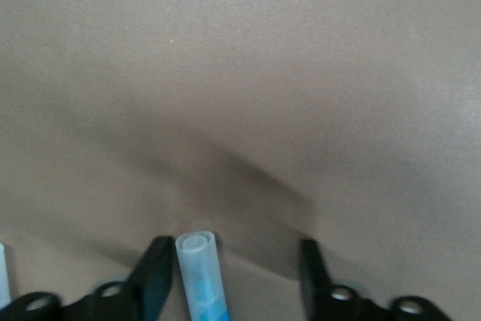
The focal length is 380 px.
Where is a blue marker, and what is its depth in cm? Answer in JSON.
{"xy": [205, 296], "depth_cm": 15.0}
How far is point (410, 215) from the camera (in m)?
0.148
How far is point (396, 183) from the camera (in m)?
0.145
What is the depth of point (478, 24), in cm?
13.0
